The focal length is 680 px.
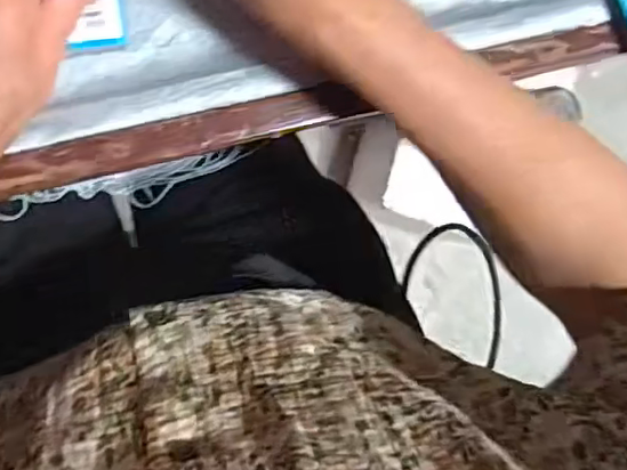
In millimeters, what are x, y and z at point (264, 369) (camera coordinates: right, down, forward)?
(-25, 64, 331)

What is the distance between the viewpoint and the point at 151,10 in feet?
1.13

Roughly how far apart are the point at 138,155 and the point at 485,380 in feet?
0.69

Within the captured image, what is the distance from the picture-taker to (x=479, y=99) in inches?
12.81

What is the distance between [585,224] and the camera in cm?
34.1

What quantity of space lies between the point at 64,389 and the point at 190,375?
0.202 ft

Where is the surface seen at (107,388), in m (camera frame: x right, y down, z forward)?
(-0.101, 0.075, 0.325)

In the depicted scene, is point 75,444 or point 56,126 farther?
point 56,126

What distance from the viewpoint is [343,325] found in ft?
1.30

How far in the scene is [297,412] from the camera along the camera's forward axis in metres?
0.30

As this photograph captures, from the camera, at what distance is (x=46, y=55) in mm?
309

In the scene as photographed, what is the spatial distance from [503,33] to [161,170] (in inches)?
11.19

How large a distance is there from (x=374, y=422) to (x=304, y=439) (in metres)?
0.03

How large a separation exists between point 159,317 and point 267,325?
60 mm

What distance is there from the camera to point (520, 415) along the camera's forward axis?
0.34 m

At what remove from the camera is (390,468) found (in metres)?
0.28

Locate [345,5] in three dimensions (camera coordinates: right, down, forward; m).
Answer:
(0.014, -0.105, 0.305)

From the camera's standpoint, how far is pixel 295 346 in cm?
34.2

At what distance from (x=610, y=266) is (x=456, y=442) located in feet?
0.39

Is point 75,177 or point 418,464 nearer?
point 418,464
